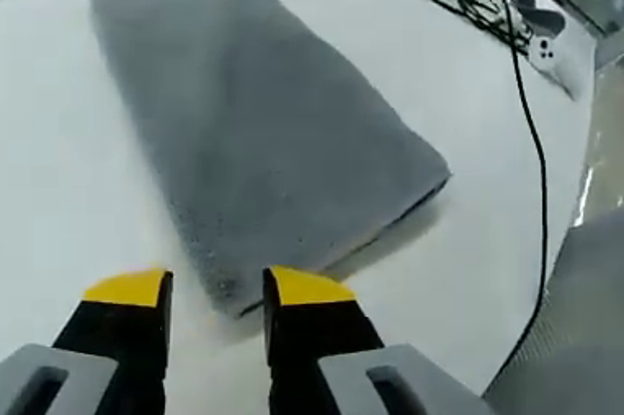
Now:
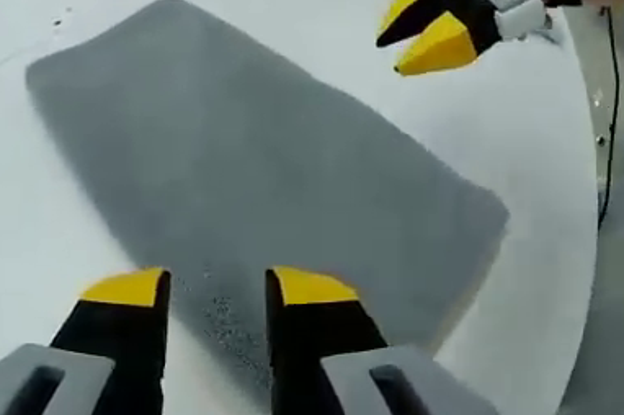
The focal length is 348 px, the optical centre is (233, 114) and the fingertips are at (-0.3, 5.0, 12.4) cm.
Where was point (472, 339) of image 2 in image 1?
[395, 271]
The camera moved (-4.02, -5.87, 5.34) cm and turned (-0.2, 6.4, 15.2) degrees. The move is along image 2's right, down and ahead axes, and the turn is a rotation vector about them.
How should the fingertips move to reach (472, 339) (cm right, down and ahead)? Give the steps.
Match in image 1: (395, 271)
Lens distortion: too large to triangulate
Estimated depth ≈ 13.1 cm
Right of the camera ≈ 13.7 cm
Down from the camera ≈ 13.0 cm
From the fingertips = (right, down, depth) − fingertips = (13.7, 13.0, 13.1) − (-0.3, 5.0, 12.4) = (14.0, 8.0, 0.7) cm
Between the fingers? no
